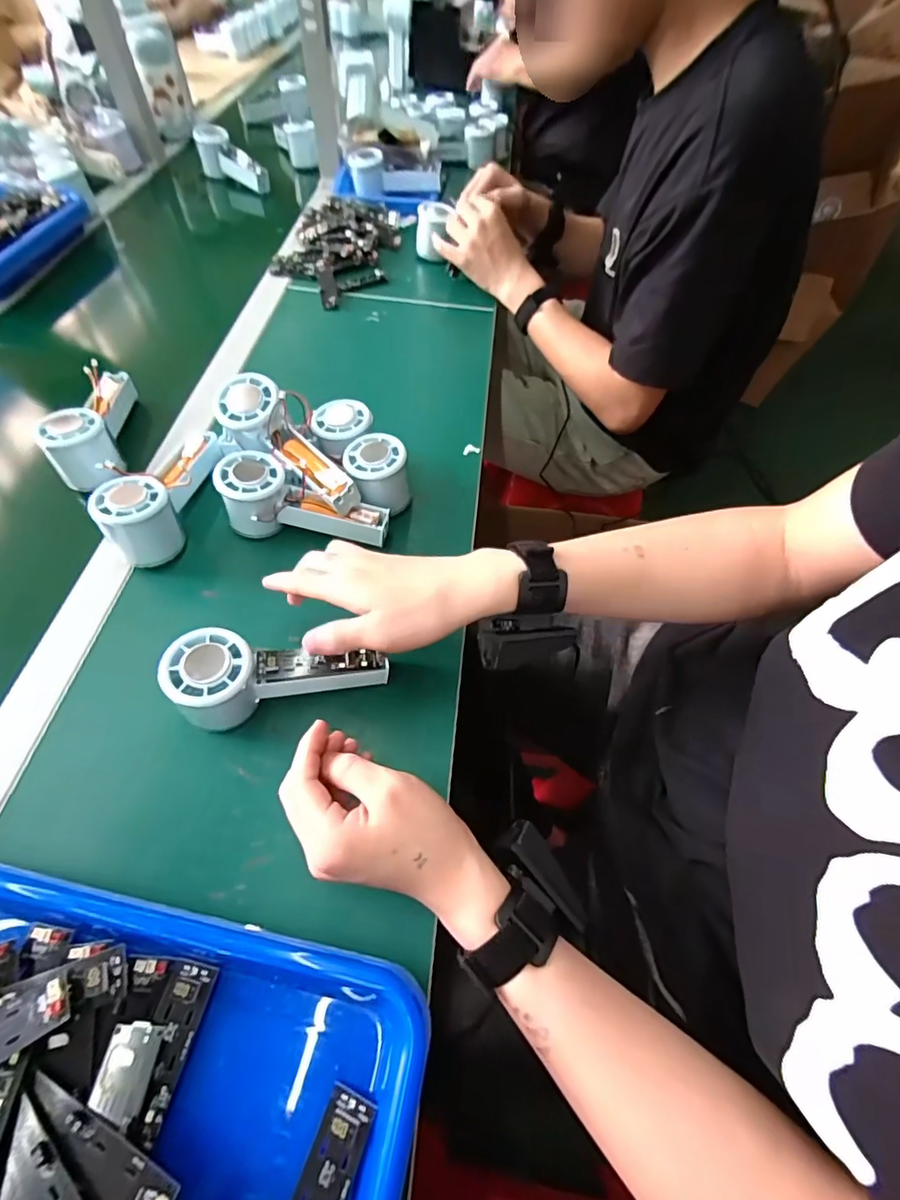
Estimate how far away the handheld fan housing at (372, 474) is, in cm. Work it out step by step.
Opposite edges: (390, 434), (390, 515)
Physical span: about 7.5 cm
Span in pixels = 515 - 434 = 81 px
Focal length: about 510 px
Distance from the camera = focal length * physical span / span in pixels = 510 * 7.5 / 81 = 47.2 cm
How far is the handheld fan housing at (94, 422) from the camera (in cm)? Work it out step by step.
Opposite edges: (132, 380), (56, 473)
Physical span: about 12.0 cm
Span in pixels = sqrt((132 - 56)^2 + (473 - 380)^2) = 120 px
Distance from the camera = focal length * physical span / span in pixels = 510 * 12.0 / 120 = 51.0 cm
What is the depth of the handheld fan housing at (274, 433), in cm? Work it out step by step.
Opposite edges: (227, 382), (349, 511)
Physical span: about 15.8 cm
Span in pixels = sqrt((349 - 227)^2 + (511 - 382)^2) = 178 px
Distance from the camera = focal length * physical span / span in pixels = 510 * 15.8 / 178 = 45.3 cm
